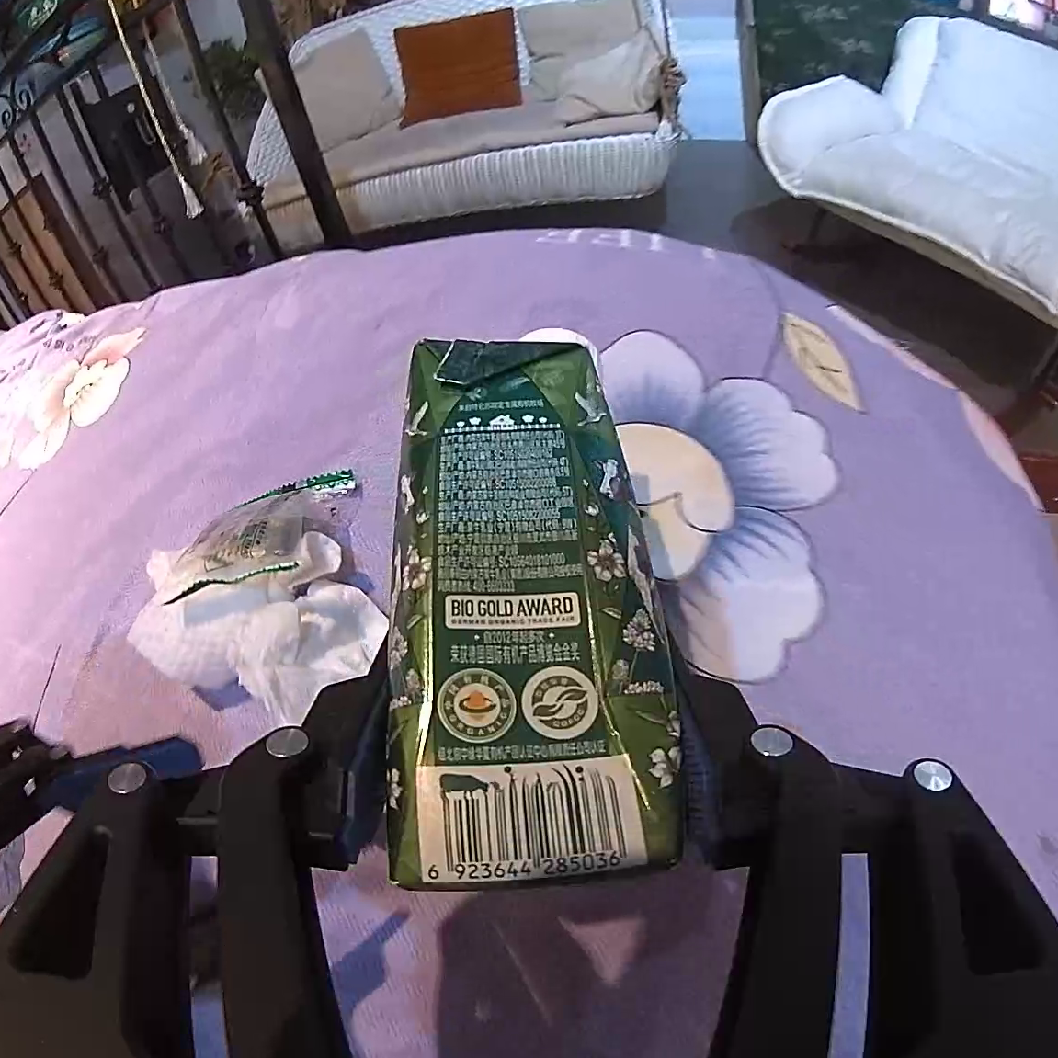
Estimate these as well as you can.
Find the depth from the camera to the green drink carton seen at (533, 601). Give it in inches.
About 4.0 inches
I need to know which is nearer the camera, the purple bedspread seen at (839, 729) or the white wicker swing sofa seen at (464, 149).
The purple bedspread
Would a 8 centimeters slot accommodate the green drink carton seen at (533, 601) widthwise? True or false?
True
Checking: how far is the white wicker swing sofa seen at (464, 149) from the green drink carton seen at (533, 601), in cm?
About 125.9 centimeters
